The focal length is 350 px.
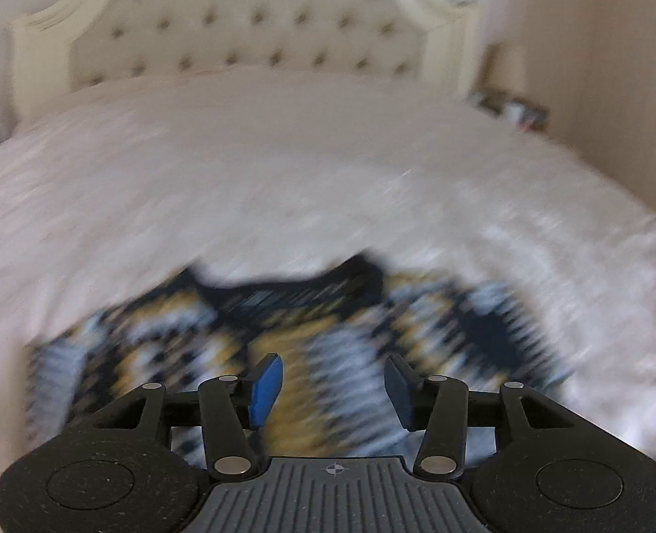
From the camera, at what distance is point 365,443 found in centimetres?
19.0

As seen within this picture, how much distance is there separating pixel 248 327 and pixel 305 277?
0.078m

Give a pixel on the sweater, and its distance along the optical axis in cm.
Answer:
[319,326], 26.6 cm

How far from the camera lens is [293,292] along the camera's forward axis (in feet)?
0.969

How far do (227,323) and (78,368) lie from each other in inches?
4.94

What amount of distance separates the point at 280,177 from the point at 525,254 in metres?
0.333

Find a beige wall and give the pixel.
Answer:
(619, 88)

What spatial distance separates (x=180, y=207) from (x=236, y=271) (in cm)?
14.1

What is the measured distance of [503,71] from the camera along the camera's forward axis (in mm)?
1102

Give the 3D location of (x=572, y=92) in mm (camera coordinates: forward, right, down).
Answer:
(1278, 1231, -907)

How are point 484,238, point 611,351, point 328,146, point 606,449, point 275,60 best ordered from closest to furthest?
point 606,449 → point 611,351 → point 484,238 → point 328,146 → point 275,60

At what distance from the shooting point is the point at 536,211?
460 millimetres

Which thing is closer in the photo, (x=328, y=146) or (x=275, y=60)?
(x=328, y=146)

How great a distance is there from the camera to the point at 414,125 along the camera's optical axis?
2.211 feet

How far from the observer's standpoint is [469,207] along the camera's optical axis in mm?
450

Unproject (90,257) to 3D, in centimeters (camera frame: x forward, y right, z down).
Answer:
(29.8, -24.5, -1.3)

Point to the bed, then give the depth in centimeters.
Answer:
(338, 173), 47.9 centimeters

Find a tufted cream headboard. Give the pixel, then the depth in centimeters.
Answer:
[244,32], 85.1 centimeters

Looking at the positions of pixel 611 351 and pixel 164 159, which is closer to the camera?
pixel 611 351

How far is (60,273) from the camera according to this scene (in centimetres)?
27.4

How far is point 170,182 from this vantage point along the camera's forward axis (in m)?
0.428
